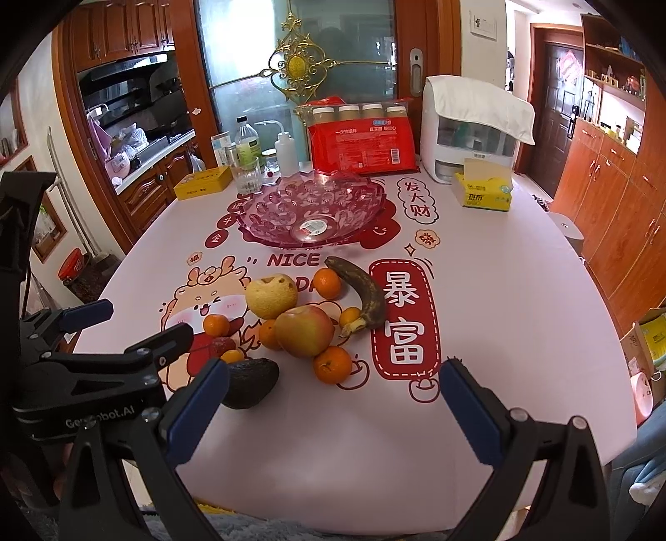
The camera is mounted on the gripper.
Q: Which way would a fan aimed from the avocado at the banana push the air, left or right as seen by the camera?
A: right
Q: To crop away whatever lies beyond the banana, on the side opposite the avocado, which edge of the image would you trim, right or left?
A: right
